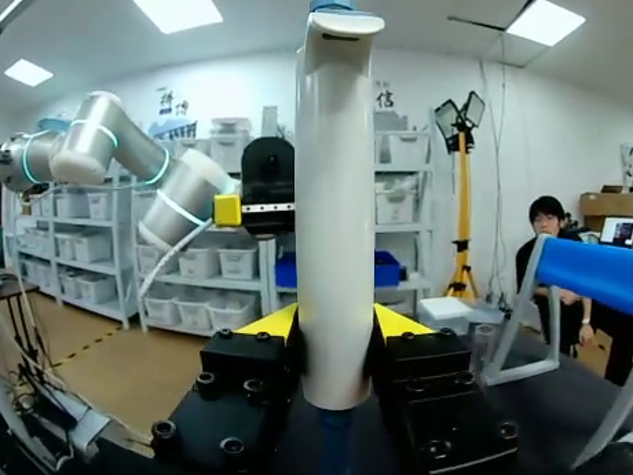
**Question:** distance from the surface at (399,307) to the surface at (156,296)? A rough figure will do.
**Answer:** 2.0 metres

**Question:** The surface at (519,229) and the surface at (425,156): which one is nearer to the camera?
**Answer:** The surface at (425,156)

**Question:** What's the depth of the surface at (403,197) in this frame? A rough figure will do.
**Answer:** 1.9 metres

